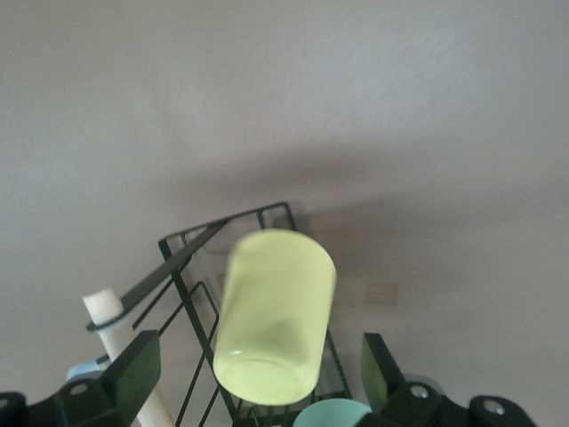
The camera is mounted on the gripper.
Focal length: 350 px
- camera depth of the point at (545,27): 251 millimetres.
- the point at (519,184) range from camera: 280 millimetres.
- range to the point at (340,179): 300 millimetres.
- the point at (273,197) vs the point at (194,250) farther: The point at (273,197).
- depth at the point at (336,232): 312 millimetres.
